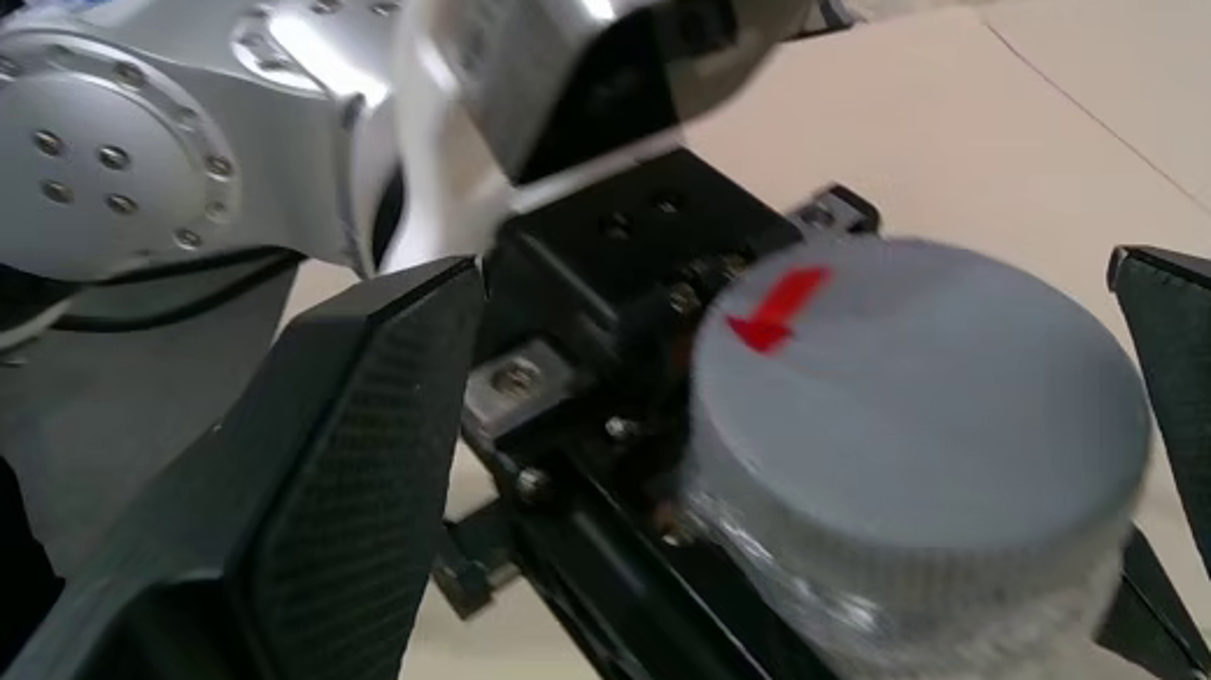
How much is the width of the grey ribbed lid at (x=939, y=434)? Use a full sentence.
The true width of the grey ribbed lid at (x=939, y=434) is 4.7 centimeters.
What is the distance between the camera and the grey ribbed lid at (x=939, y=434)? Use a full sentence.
The distance from the camera to the grey ribbed lid at (x=939, y=434) is 9.0 centimeters.
